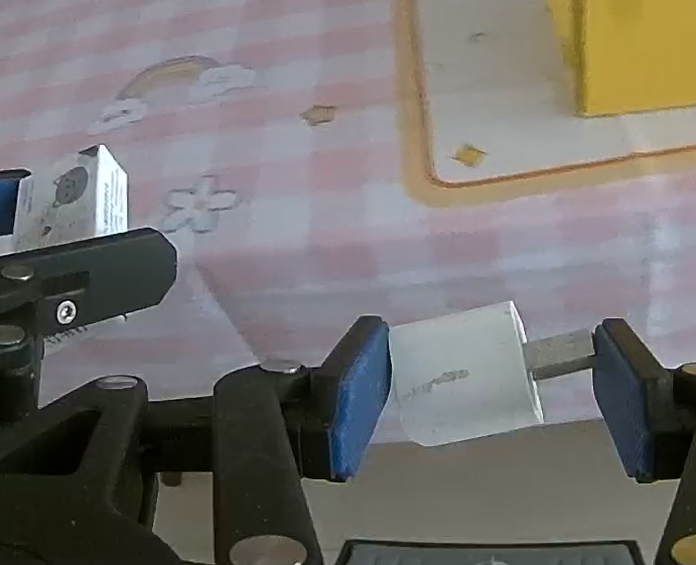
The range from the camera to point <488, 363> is 13.8 centimeters.
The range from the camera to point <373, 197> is 33.3 centimeters.
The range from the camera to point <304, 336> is 37.1 centimeters.
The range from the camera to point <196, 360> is 39.5 centimeters.
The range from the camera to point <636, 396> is 9.8 centimeters.
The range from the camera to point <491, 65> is 37.2 centimeters.
